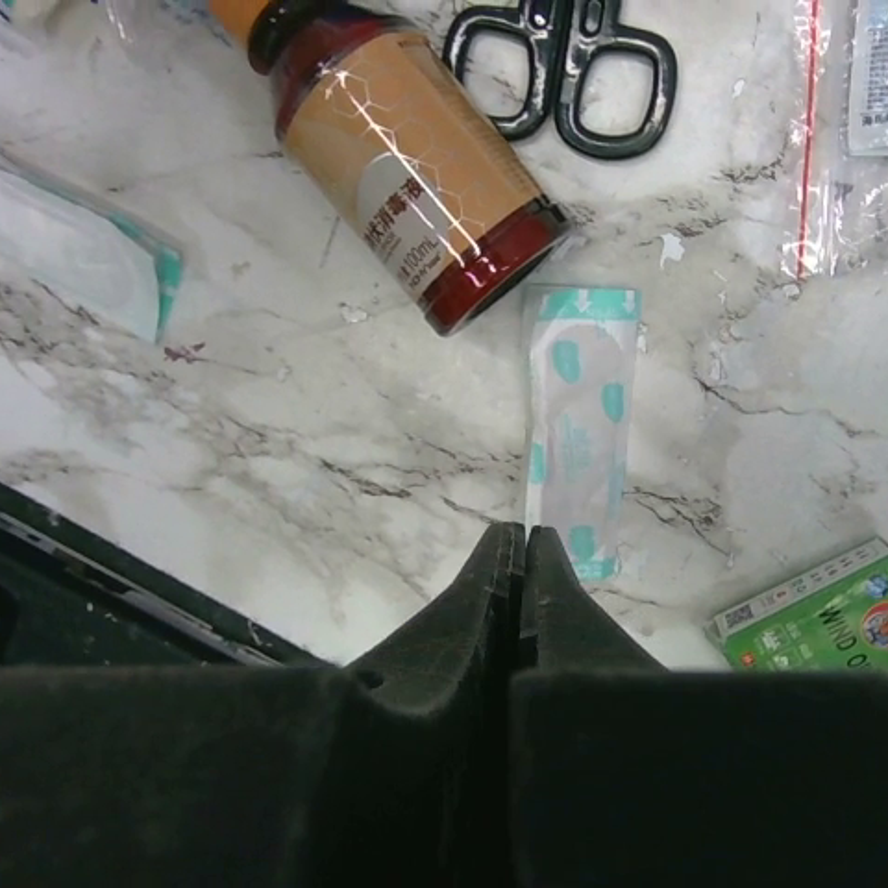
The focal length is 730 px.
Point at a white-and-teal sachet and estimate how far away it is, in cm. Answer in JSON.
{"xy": [579, 428], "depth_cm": 21.5}
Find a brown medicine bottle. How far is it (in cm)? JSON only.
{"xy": [411, 158], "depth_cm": 16.2}
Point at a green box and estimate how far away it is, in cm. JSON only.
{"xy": [827, 620], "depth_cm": 20.5}
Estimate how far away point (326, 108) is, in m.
0.162
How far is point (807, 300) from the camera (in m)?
0.202
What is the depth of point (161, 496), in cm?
24.3
